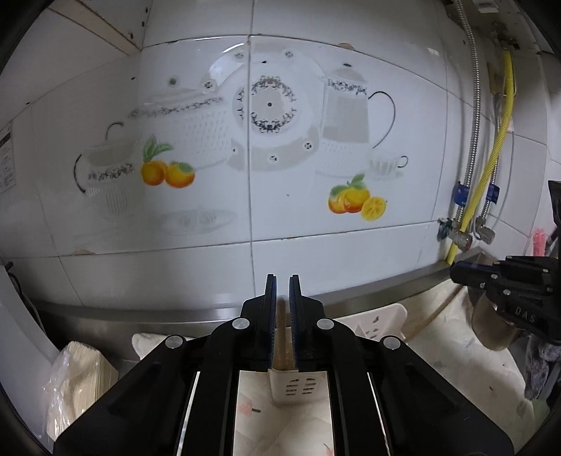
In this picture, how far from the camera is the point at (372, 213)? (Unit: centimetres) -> It's about 29.6 cm away.
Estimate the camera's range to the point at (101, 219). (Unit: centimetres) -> That's 20.4 cm.
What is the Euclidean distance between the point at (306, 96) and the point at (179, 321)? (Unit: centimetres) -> approx 33.9 cm
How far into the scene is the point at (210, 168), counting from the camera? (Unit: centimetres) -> Looks like 21.9 cm.
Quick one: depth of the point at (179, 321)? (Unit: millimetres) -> 268 mm or so.
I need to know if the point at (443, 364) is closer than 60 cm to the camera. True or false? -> True.
